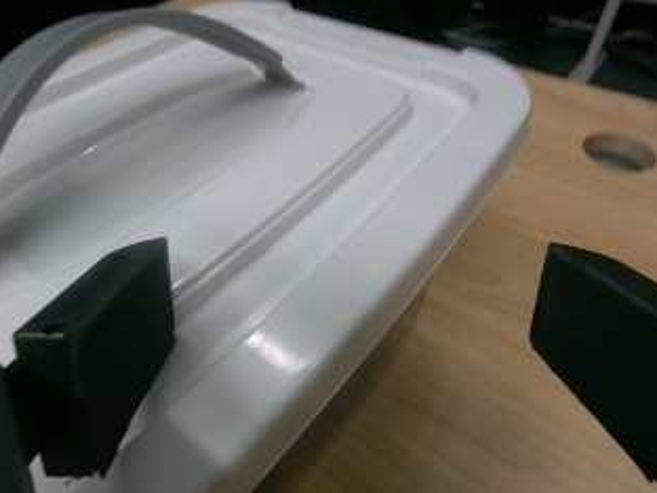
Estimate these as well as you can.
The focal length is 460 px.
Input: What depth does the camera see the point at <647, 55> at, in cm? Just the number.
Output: 170.8
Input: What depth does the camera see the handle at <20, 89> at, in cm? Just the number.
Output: 9.1
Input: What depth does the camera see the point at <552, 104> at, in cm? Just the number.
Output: 39.7
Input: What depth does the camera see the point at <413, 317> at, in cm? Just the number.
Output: 25.6
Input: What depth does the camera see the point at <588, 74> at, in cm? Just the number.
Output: 159.9
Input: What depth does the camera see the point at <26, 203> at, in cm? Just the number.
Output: 12.3
